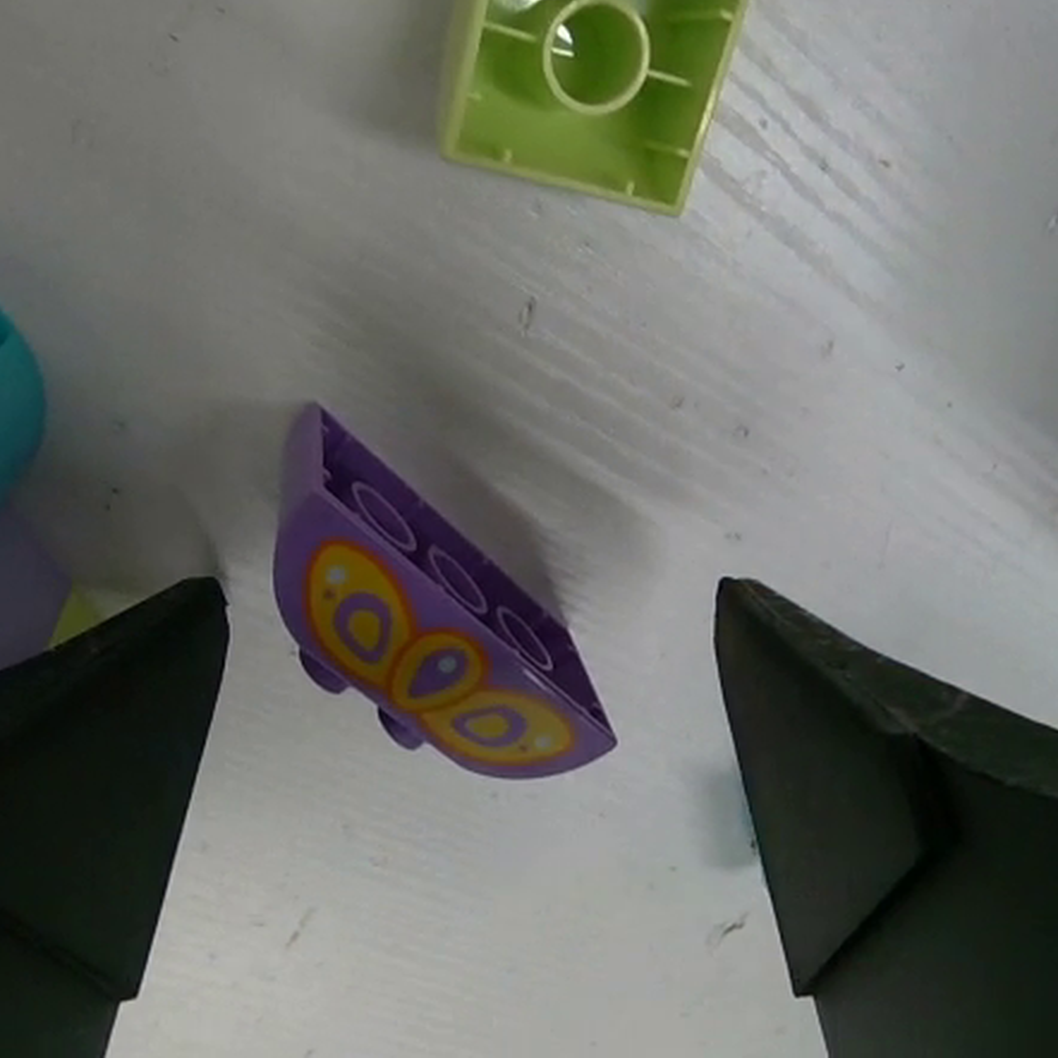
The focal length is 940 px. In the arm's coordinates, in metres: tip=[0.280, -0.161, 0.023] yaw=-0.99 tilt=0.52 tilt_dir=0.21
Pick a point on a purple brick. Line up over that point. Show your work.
Purple brick: at (436, 628)
Going straight down, the gripper lands at: (463, 598)
Gap right in the image ≈ -0.006 m
Gap up in the image ≈ 0.007 m (measured parallel to the ground, though from here the point appears below the landing spot)
Image right, in the arm's axes = (cos(yaw), sin(yaw)) = (cos(-0.99), sin(-0.99)) = (0.549, -0.836)
Image up, in the arm's axes = (-sin(yaw), cos(yaw)) = (0.836, 0.549)
Move = gap right × image right + gap up × image up = -0.006 × (0.549, -0.836) + 0.007 × (0.836, 0.549) = (0.003, 0.009) m
New position = tip + move = (0.280, -0.161) + (0.003, 0.009) = (0.283, -0.152) m
Length of the move = √(0.003² + 0.009²) = 0.009 m
Lined up before the move (within 0.02 m)? 0.009 < 0.02, so yes
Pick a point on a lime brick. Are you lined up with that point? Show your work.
Lime brick: at (604, 34)
Going straight down, the gripper lands at: (463, 598)
Gap right in the image ≈ 0.019 m
Gap up in the image ≈ 0.081 m
Image right, in the arm's axes = (cos(yaw), sin(yaw)) = (cos(-0.99), sin(-0.99)) = (0.549, -0.836)
Image up, in the arm's axes = (-sin(yaw), cos(yaw)) = (0.836, 0.549)
Move = gap right × image right + gap up × image up = 0.019 × (0.549, -0.836) + 0.081 × (0.836, 0.549) = (0.078, 0.029) m
New position = tip + move = (0.280, -0.161) + (0.078, 0.029) = (0.358, -0.132) m
Length of the move = √(0.078² + 0.029²) = 0.083 m
Lined up (within 0.02 m)? 0.083 ≥ 0.02, so no
